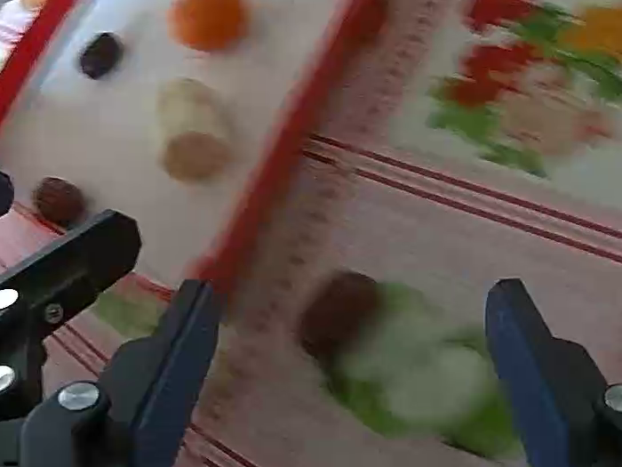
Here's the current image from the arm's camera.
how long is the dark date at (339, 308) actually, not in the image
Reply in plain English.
About 3.5 cm, I think.
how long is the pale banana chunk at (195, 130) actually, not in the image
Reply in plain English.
About 4.3 cm, I think.
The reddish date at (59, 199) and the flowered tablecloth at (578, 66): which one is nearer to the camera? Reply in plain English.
The closer one is the flowered tablecloth.
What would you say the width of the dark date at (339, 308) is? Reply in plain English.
roughly 2.3 cm
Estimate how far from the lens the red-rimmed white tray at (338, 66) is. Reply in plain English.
I'd estimate 21.6 cm.
